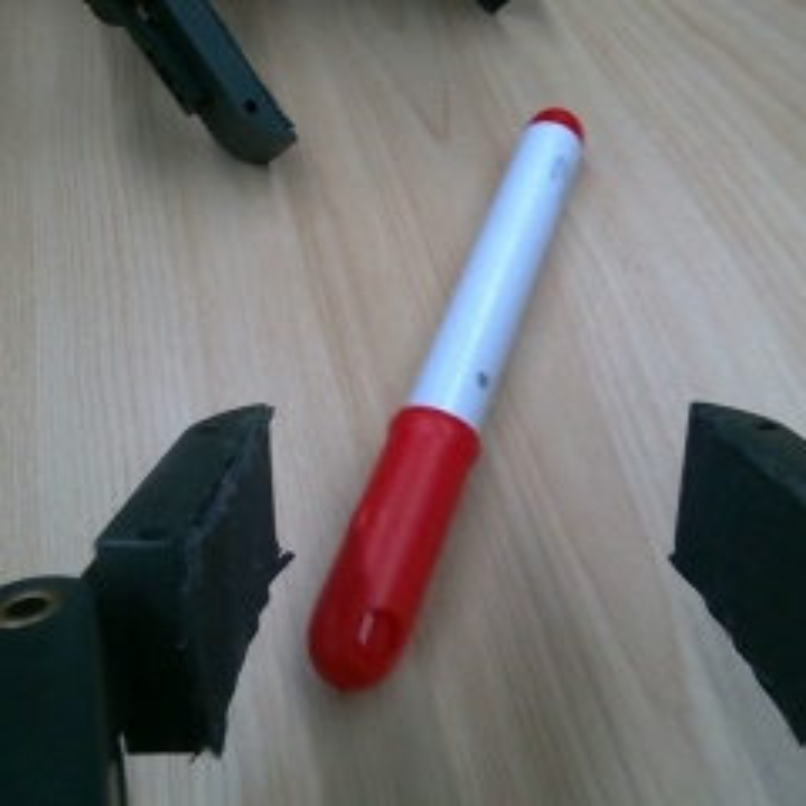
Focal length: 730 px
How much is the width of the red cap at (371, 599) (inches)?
Roughly 0.6 inches.
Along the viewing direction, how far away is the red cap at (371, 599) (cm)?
Roughly 11.4 centimetres.
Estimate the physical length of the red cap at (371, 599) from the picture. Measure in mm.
Roughly 48 millimetres.
